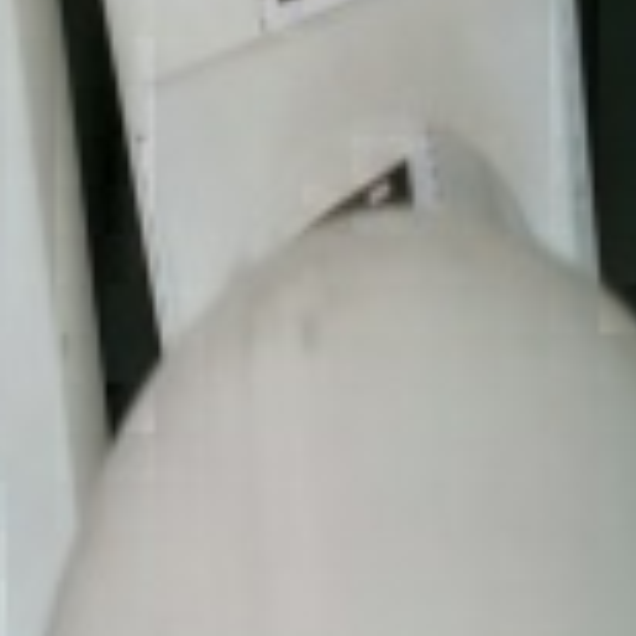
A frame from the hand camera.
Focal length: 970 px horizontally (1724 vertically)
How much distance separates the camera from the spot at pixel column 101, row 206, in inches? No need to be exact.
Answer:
8 inches.
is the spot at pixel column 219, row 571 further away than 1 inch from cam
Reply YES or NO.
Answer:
YES.
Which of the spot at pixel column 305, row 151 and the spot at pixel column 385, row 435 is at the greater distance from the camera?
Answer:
The spot at pixel column 305, row 151.
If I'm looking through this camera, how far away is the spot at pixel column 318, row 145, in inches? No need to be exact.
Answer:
7 inches.
